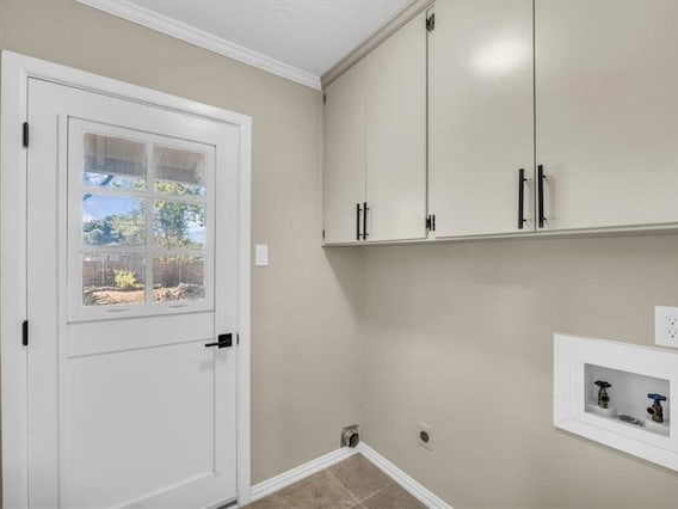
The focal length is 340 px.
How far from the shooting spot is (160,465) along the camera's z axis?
1.67 metres

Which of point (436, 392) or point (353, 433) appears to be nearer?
point (436, 392)

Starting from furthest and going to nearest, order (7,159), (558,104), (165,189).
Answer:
(165,189)
(7,159)
(558,104)

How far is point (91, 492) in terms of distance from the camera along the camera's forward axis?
1.51m

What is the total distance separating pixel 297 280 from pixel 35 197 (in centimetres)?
127

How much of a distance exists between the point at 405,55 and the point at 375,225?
2.66 ft

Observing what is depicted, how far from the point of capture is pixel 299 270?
2112 millimetres

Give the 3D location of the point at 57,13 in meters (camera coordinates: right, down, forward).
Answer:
(-1.17, -1.00, 1.43)

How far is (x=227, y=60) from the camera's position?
6.11 ft

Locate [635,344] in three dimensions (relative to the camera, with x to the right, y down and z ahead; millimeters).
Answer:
(1006, 306, 1156)

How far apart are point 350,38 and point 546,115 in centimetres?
115

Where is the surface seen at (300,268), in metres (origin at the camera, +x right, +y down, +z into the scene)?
(-0.24, 0.09, 2.12)

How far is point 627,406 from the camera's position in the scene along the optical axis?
122cm

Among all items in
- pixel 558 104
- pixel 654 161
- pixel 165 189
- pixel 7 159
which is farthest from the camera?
pixel 165 189

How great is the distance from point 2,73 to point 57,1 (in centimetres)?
40

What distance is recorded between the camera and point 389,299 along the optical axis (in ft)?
7.04

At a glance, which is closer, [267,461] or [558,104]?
[558,104]

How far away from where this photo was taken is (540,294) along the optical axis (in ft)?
4.66

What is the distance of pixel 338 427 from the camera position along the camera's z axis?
2.28 metres

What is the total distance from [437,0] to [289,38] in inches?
29.9

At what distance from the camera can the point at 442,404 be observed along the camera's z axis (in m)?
1.82

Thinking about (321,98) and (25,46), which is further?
(321,98)

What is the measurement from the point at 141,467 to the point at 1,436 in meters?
0.56
